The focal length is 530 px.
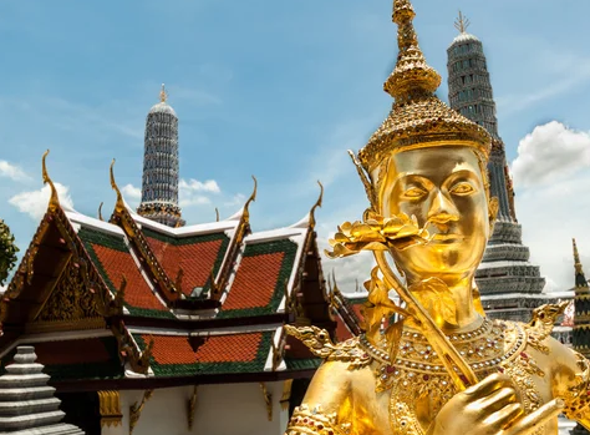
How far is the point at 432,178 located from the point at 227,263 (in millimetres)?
9921

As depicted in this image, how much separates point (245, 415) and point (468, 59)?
2804cm

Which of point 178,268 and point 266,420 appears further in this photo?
point 178,268

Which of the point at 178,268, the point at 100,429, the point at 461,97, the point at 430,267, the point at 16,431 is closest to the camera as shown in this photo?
the point at 430,267

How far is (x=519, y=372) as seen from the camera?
192 cm

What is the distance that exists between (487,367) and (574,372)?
453 mm

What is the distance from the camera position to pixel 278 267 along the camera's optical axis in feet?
37.4

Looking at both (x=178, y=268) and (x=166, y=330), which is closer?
(x=166, y=330)

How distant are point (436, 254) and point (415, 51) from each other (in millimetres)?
1032

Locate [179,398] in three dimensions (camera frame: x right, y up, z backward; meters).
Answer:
(-2.23, -3.51, -10.36)

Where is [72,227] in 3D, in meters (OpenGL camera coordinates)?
(-3.93, -0.18, -9.61)

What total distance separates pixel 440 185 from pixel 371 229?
18.2 inches

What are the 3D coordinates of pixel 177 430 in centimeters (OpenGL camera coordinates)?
(-223, -406, -1015)

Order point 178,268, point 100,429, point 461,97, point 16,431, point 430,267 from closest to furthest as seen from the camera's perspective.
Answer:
point 430,267, point 16,431, point 100,429, point 178,268, point 461,97

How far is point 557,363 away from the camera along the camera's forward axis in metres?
2.06

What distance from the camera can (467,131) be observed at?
207 centimetres

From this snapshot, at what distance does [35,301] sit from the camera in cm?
1019

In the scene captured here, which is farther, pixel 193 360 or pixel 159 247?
pixel 159 247

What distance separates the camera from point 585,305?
48.8 ft

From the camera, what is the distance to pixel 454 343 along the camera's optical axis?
1.98 meters

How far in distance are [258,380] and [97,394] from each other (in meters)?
2.69

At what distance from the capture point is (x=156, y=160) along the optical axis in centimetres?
3987

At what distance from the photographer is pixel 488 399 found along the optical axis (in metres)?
1.50
